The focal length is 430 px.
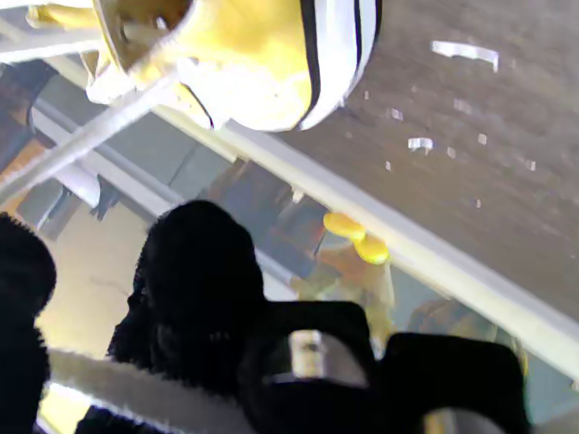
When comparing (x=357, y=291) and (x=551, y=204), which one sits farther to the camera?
(x=357, y=291)

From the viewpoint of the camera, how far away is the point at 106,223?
1.967 ft

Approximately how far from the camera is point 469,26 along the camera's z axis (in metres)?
0.146

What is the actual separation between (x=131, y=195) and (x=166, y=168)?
0.067 meters

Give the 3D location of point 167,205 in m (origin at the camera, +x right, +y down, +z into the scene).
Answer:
(-0.173, -0.016, 0.588)

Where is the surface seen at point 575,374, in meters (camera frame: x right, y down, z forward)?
(0.275, 0.155, 0.466)

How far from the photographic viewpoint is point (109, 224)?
598 mm

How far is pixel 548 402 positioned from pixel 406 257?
19.6cm

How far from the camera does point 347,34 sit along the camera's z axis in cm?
14.5

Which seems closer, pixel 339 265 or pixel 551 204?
pixel 551 204

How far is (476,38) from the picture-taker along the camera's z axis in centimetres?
15.0

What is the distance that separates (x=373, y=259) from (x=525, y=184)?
30.0 cm

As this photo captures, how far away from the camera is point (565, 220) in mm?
244

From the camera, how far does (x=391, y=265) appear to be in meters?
0.519

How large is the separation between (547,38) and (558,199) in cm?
11.7

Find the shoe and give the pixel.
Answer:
(234,23)

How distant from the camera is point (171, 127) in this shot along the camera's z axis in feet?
1.990

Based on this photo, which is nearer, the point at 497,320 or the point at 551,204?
the point at 551,204
